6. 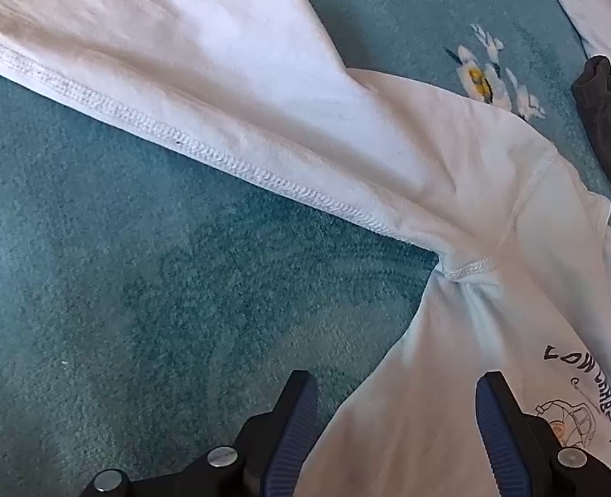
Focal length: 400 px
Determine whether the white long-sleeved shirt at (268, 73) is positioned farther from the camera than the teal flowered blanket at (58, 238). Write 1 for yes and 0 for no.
1
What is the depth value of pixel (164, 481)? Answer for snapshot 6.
75 millimeters or so.
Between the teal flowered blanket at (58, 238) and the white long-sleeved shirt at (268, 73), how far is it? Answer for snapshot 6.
108 millimeters
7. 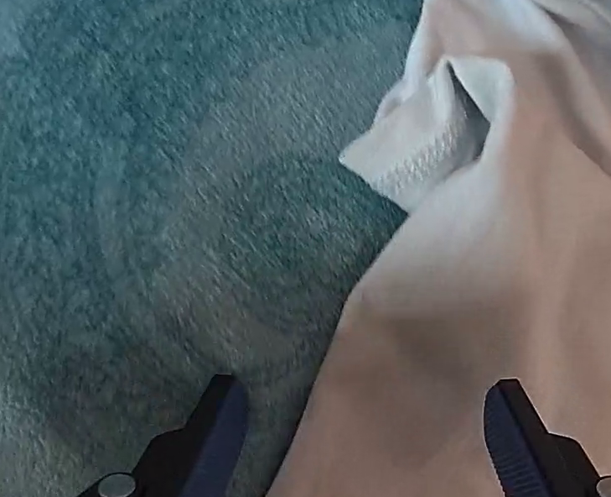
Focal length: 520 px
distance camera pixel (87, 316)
Estimated at 112 millimeters.
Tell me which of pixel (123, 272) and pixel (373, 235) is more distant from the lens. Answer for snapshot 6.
Pixel (373, 235) sits farther back.
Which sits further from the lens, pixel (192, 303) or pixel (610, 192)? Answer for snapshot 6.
Pixel (610, 192) is further away.
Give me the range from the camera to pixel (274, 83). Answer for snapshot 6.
I'd estimate 165 millimeters.
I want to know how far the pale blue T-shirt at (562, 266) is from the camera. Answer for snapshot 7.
Approximately 136 millimeters.
